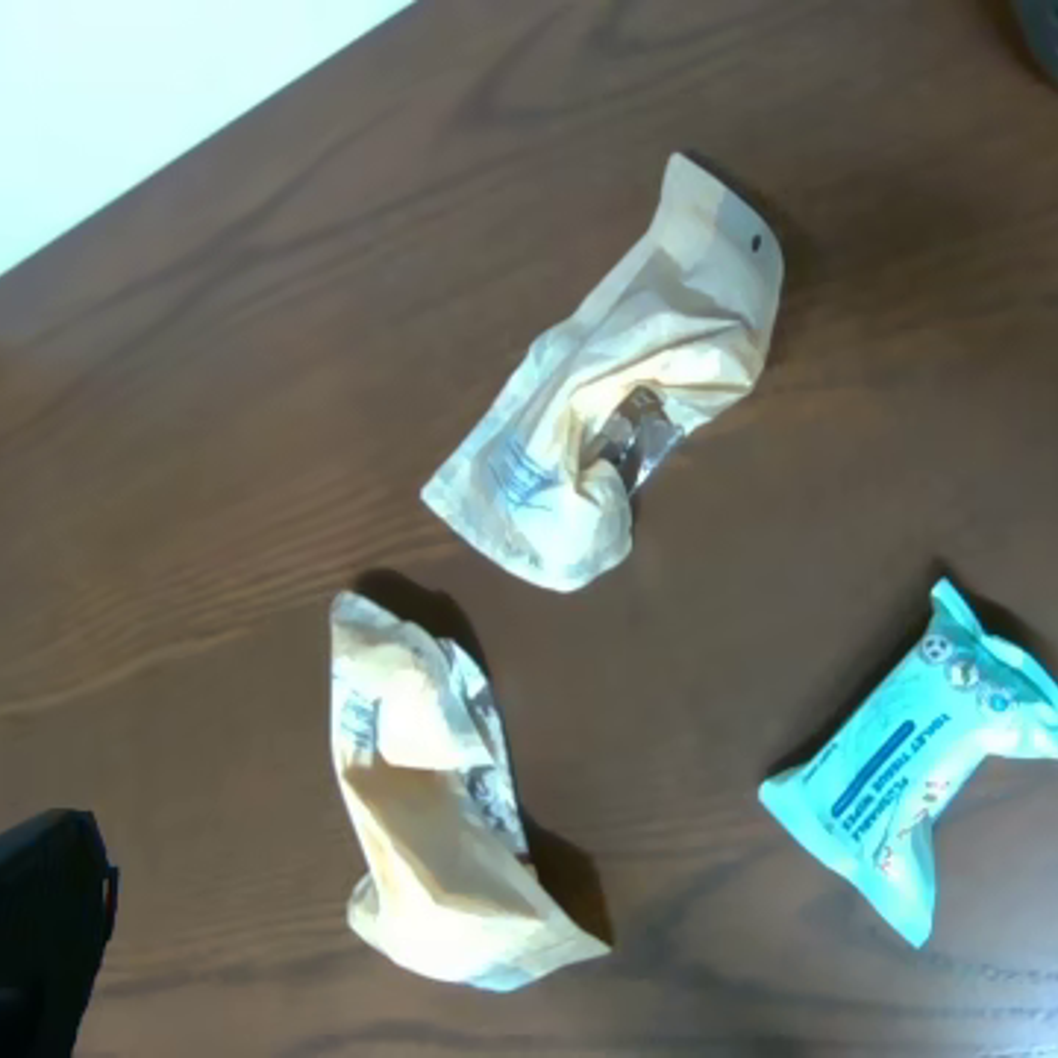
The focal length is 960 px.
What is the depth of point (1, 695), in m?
0.68
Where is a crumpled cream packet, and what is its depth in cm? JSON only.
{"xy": [598, 412], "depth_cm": 44.6}
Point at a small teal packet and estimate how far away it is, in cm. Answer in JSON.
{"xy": [924, 768], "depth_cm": 36.0}
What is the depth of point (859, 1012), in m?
0.40
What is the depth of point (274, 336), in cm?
61.0
